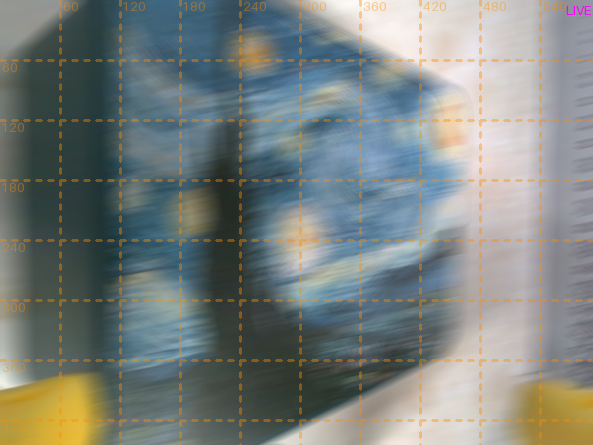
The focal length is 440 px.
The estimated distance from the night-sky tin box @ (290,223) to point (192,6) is 2.5 inches.
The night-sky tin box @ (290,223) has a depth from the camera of 5.3 inches.
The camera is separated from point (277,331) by 5.2 inches.
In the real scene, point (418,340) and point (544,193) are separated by 22.4 inches, point to point.
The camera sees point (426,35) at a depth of 13.6 inches.
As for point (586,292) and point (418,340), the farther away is point (586,292).
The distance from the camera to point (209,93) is 4.4 inches.
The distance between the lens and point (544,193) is 25.8 inches.
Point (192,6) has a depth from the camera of 4.2 inches.
